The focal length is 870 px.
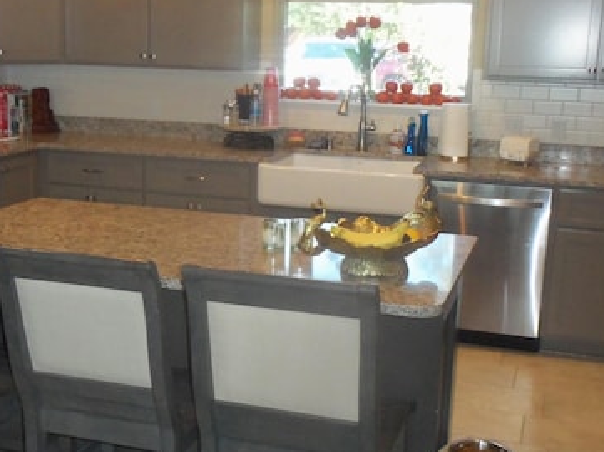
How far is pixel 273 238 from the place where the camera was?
9.16 feet

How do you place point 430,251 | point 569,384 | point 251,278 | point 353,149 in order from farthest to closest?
1. point 353,149
2. point 569,384
3. point 430,251
4. point 251,278

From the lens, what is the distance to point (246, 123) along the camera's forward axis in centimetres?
513

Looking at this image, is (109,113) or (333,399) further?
(109,113)

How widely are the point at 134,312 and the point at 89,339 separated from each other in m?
0.16

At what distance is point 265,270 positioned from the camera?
2.44 meters

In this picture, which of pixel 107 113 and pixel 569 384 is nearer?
pixel 569 384

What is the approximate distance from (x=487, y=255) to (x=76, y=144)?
244cm

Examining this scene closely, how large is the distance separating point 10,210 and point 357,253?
1.44 meters

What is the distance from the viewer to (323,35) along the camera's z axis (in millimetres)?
5165

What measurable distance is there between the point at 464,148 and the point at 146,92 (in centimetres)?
205

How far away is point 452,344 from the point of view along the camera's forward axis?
2840 millimetres

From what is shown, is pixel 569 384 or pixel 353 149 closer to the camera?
pixel 569 384

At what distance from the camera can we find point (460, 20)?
492 centimetres

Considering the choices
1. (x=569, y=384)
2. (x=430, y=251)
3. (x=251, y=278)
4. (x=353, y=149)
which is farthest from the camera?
(x=353, y=149)

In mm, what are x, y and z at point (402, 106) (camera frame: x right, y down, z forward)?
(577, -691, 5044)

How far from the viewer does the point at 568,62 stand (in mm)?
4459

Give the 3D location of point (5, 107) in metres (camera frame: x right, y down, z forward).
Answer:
(-1.83, -0.73, 5.25)

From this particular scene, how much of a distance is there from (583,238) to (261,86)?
2.05 metres

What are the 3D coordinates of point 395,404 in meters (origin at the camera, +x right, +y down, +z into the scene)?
(0.26, 0.50, 2.43)

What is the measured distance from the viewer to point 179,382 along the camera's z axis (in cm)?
253

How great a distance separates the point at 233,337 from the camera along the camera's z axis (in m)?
2.00

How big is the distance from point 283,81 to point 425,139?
38.6 inches
